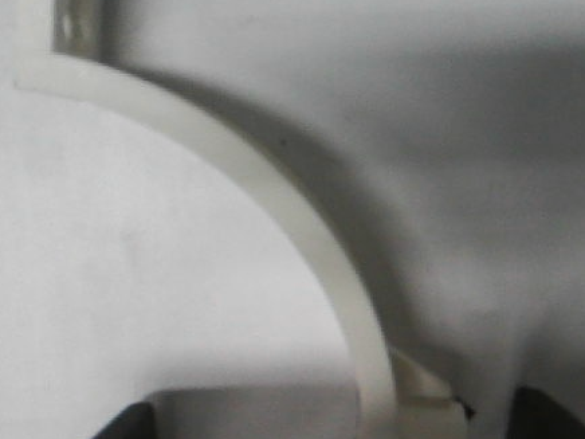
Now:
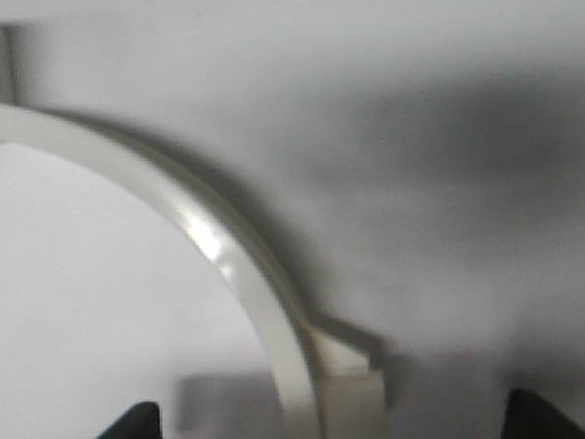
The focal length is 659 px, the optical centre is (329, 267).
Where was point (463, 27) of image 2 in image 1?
out of view
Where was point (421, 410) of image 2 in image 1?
out of view
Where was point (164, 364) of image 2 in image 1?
out of view
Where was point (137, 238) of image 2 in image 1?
out of view
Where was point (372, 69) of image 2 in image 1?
out of view
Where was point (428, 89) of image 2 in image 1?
out of view
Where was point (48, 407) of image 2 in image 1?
out of view
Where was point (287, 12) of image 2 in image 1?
out of view
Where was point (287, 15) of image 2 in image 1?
out of view
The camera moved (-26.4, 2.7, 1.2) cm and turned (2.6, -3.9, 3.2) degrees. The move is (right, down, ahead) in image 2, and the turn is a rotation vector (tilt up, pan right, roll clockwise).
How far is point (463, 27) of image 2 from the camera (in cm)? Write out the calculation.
Match in image 1: out of view, so can't triangulate
Depth ≈ 11.8 cm
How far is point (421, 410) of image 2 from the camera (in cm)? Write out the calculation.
Match in image 1: out of view, so can't triangulate
Depth ≈ 12.7 cm
